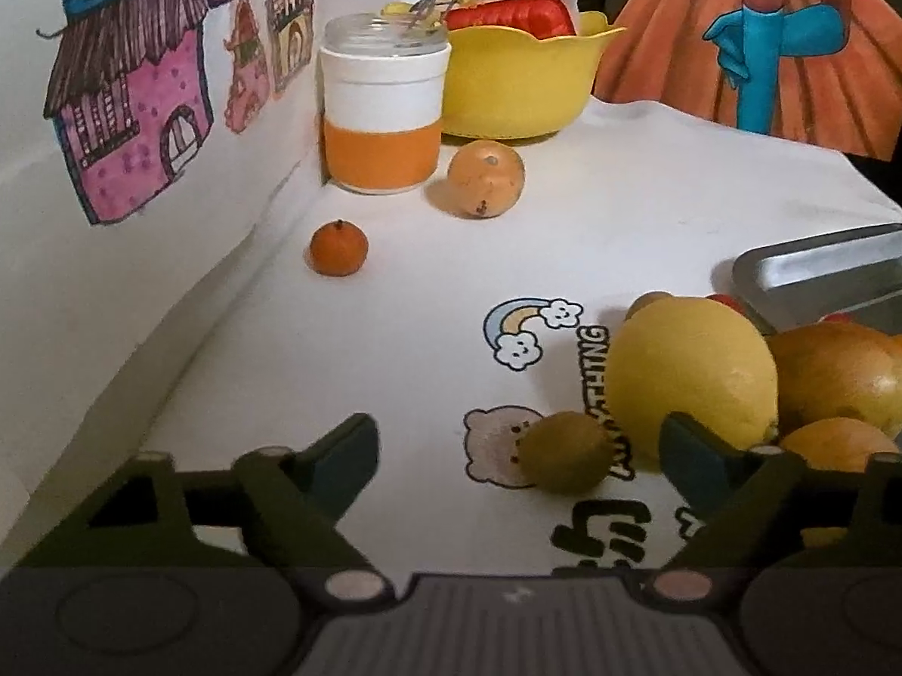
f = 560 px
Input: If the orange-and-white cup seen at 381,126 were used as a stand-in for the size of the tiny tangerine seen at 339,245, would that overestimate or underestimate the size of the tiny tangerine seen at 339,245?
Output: Overestimate.
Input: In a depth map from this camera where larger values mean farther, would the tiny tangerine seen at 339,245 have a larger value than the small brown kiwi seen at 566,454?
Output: Yes.
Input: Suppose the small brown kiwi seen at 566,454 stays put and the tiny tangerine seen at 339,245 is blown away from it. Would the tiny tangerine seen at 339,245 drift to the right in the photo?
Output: No.
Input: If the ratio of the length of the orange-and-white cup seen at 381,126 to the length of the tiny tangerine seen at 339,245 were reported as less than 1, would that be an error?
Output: Yes.
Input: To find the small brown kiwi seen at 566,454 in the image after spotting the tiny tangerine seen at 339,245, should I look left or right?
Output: Right.
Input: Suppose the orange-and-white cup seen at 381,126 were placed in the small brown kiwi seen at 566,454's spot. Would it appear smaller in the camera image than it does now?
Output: No.
